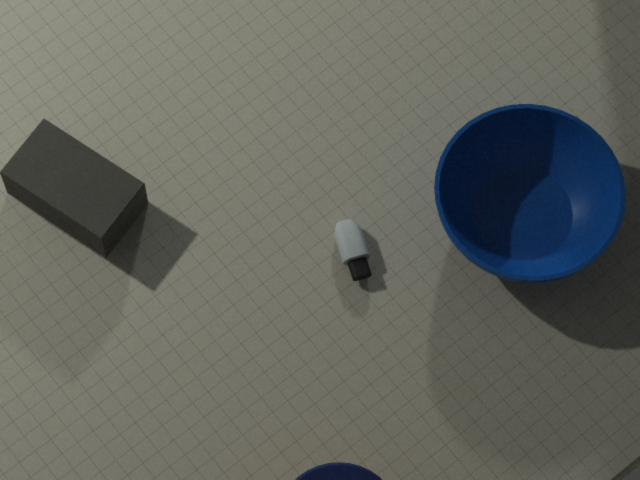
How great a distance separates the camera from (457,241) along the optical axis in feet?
3.685

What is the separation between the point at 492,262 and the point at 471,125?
0.285 feet

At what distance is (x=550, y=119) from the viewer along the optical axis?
1163 mm

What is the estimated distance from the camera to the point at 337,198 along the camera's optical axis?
1.177 m

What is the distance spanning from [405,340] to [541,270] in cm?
9.5

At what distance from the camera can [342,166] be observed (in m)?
1.186

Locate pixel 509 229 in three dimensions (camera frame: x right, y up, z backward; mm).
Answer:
(120, 7, -1167)

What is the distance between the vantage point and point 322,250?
1164mm

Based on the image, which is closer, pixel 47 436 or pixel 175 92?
pixel 47 436

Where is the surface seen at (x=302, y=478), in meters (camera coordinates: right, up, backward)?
(-0.010, -0.131, -1.011)

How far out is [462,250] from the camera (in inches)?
44.13

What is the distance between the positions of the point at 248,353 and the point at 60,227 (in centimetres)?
14.6

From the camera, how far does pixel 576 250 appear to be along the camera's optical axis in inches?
45.40

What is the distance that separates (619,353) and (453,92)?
0.204 meters

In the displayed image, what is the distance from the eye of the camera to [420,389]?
1.132 m
